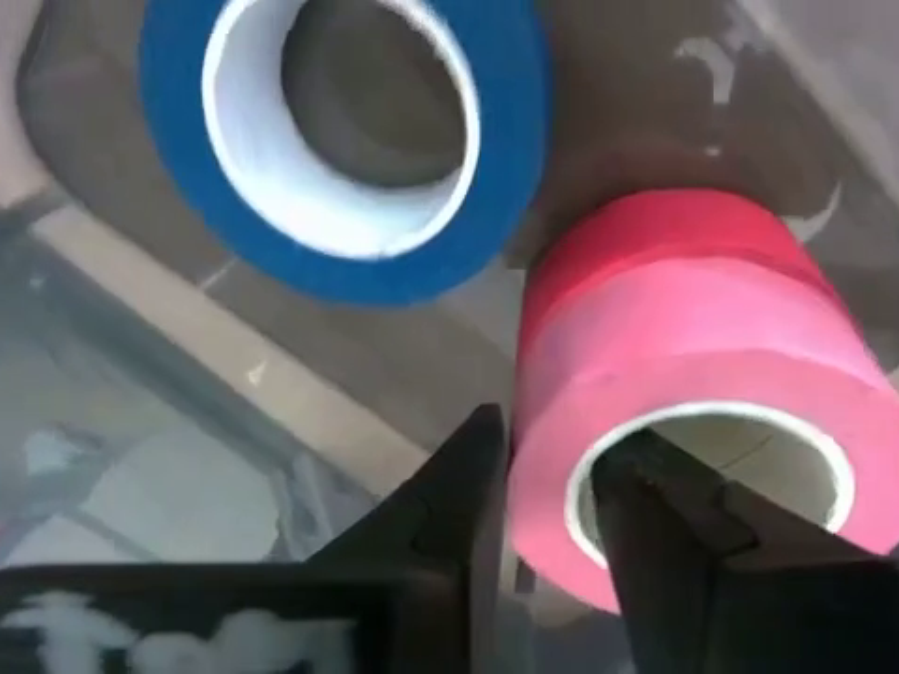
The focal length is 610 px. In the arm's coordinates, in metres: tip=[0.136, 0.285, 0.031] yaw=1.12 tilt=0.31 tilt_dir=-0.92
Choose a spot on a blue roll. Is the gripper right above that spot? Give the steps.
Blue roll: pixel (364, 244)
Going straight down, the gripper lands at: (561, 439)
Error right in the picture ≈ -0.035 m
Error up in the picture ≈ 0.032 m
Picture right, in the arm's axes = (cos(yaw), sin(yaw)) = (cos(1.12), sin(1.12)) = (0.436, 0.900)
Picture up, in the arm's axes = (-sin(yaw), cos(yaw)) = (-0.900, 0.436)
Move = error right · picture right + error up · picture up = -0.035 · (0.436, 0.900) + 0.032 · (-0.900, 0.436) = (-0.044, -0.018) m
Goal = tip + move = (0.136, 0.285) + (-0.044, -0.018) = (0.092, 0.267) m
Distance to move = √((-0.044)² + (-0.018)²) = 0.048 m
Lined up (within 0.02 m)? 0.048 ≥ 0.02, so no
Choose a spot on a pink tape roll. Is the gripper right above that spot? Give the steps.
Pink tape roll: pixel (697, 337)
Going straight down, the gripper lands at: (561, 439)
Error right in the picture ≈ 0.017 m
Error up in the picture ≈ 0.032 m
Picture right, in the arm's axes = (cos(yaw), sin(yaw)) = (cos(1.12), sin(1.12)) = (0.436, 0.900)
Picture up, in the arm's axes = (-sin(yaw), cos(yaw)) = (-0.900, 0.436)
Move = error right · picture right + error up · picture up = 0.017 · (0.436, 0.900) + 0.032 · (-0.900, 0.436) = (-0.021, 0.029) m
Goal = tip + move = (0.136, 0.285) + (-0.021, 0.029) = (0.115, 0.314) m
Distance to move = √((-0.021)² + 0.029²) = 0.036 m
Lined up (within 0.02 m)? 0.036 ≥ 0.02, so no
